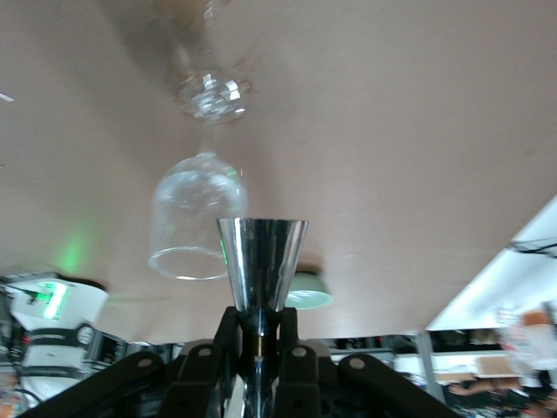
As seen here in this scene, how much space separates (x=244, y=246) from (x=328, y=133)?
302mm

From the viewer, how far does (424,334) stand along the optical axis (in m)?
1.285

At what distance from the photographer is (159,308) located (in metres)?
1.005

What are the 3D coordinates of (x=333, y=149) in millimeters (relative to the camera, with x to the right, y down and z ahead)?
(67, -81, 434)

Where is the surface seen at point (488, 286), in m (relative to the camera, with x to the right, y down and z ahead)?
(0.564, 0.199, 0.910)

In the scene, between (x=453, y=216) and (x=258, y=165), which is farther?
(x=453, y=216)

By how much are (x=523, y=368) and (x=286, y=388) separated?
4.169ft

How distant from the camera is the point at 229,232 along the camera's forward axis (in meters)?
0.140

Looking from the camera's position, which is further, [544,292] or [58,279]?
[544,292]

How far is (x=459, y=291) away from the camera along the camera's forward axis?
2.993 ft

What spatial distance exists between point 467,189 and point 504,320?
2.723ft

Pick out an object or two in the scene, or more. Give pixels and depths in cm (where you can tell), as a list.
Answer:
- glass (196, 219)
- cup (260, 260): 13.8 cm

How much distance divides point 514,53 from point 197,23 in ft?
0.991

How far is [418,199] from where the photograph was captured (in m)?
0.535

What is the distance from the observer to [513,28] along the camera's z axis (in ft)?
0.994

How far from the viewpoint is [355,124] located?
39.8 cm

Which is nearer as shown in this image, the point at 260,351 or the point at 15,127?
the point at 260,351

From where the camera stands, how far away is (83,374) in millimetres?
770
